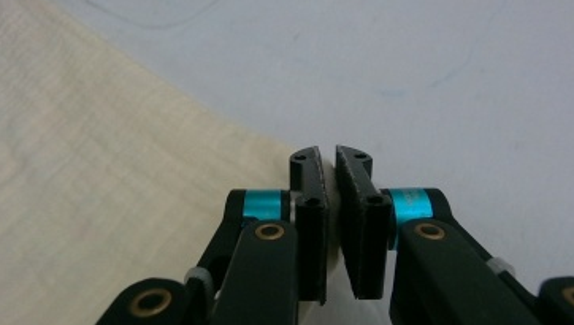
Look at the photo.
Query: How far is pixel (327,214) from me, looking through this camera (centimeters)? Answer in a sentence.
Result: The depth of pixel (327,214) is 7.7 cm.
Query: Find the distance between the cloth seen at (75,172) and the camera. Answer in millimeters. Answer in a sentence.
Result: Measured from the camera, the cloth seen at (75,172) is 144 mm away.
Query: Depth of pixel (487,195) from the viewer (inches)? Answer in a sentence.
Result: Along the camera's viewing axis, pixel (487,195) is 4.6 in out.
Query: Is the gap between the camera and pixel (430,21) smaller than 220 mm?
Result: yes
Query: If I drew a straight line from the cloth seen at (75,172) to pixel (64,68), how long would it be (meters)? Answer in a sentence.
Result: The distance separating the cloth seen at (75,172) and pixel (64,68) is roughly 0.071 m.
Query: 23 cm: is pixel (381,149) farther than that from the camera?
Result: no
